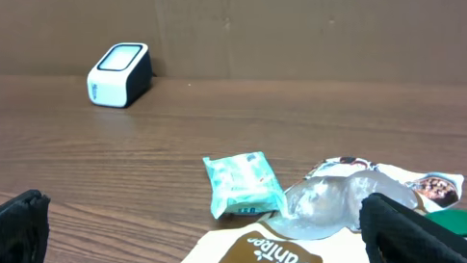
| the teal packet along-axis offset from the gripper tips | 17 centimetres |
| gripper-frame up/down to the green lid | 10 centimetres down |
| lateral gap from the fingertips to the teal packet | 3 centimetres right |
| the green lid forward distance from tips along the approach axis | 9 centimetres |
